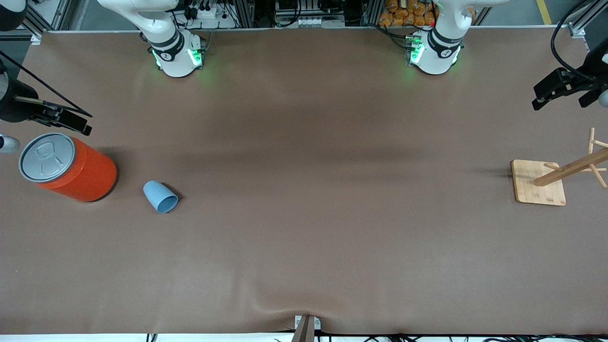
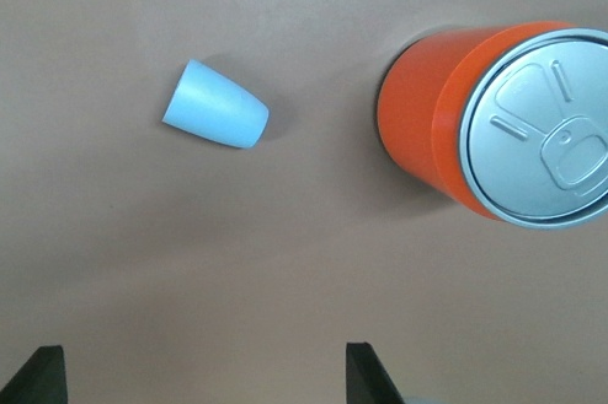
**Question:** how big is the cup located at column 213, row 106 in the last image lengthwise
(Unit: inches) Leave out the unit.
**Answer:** 4.2

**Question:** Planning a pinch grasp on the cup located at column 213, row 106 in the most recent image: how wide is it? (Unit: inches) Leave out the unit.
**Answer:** 2.8

